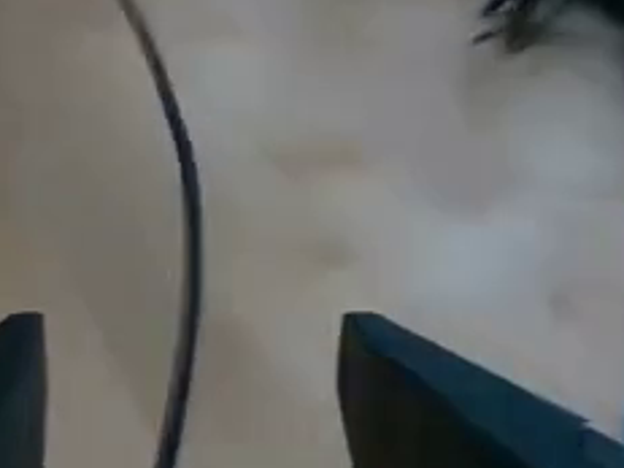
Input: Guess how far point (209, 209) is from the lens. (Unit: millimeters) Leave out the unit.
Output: 302
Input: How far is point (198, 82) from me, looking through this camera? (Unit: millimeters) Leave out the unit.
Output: 360
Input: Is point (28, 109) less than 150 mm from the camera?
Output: No.
